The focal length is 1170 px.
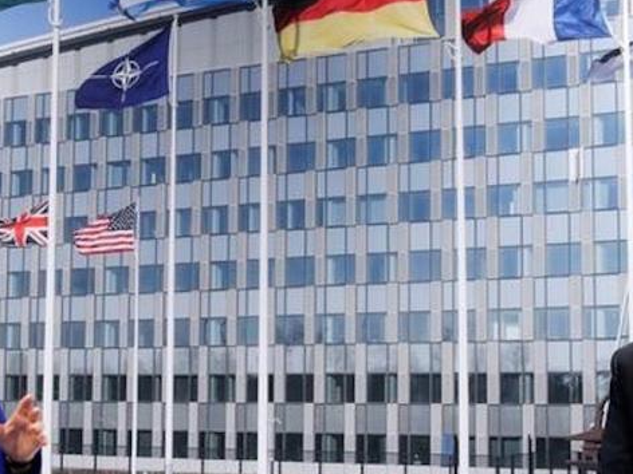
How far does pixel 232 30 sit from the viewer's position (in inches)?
158

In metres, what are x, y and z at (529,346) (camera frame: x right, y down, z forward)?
(0.65, 0.33, 3.56)

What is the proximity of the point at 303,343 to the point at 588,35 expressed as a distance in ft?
4.28

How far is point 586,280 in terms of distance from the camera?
11.6 feet

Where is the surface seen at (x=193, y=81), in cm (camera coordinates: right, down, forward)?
(-42, -53, 398)

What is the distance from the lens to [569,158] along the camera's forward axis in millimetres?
3632

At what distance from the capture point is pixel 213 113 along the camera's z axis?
13.0 feet

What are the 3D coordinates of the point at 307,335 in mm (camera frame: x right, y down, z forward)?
(-28, 312, 3684)

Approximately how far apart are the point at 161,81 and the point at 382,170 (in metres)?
0.80

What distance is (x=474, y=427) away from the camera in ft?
11.8

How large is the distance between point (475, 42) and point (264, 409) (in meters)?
1.37

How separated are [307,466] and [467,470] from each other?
0.50 metres

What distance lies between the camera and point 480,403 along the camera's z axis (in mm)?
3590

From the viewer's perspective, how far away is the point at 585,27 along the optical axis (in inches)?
143

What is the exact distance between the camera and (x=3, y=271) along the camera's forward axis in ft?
12.5

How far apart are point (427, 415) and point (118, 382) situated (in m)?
1.01

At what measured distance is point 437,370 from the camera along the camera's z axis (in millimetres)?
3623

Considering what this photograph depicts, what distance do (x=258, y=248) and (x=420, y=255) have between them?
0.52 metres
